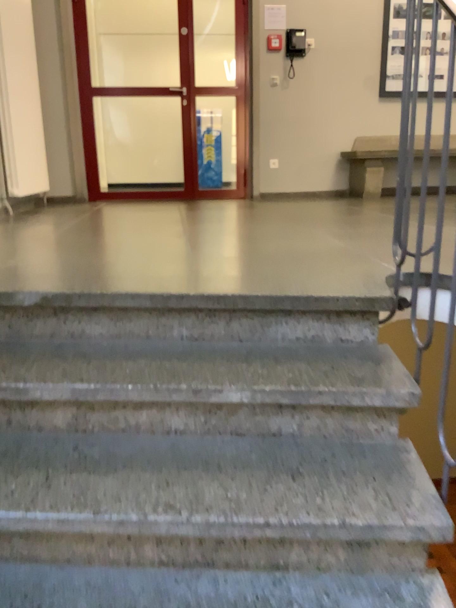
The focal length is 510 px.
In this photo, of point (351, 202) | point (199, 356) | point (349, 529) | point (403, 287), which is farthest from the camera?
point (351, 202)

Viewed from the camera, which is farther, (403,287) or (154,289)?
(154,289)

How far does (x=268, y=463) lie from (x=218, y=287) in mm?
574

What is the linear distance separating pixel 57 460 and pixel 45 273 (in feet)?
2.51

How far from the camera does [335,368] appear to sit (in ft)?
4.77

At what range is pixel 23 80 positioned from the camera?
4.10 meters

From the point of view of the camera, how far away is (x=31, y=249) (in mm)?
2309

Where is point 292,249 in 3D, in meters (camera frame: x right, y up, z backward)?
(0.29, 0.21, -2.25)

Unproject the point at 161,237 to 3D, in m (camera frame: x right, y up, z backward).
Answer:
(-0.34, 0.31, -2.65)

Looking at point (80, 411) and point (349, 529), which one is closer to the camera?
point (349, 529)

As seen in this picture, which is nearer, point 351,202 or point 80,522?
point 80,522

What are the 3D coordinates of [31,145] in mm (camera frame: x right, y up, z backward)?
(-1610, 1252, -4211)

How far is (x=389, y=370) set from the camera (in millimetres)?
1409

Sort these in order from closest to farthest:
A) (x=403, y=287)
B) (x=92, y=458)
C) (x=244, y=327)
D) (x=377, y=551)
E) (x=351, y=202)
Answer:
(x=377, y=551), (x=92, y=458), (x=403, y=287), (x=244, y=327), (x=351, y=202)

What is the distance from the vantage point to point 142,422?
56.2 inches

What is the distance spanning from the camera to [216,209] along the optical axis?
417cm

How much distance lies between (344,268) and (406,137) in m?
0.59

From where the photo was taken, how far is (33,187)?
4254mm

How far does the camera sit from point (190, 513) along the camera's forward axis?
3.61 ft

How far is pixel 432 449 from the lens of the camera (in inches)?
49.6

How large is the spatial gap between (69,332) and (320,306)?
0.82 m

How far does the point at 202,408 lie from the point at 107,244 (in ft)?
4.09

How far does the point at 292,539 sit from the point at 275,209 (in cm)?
325
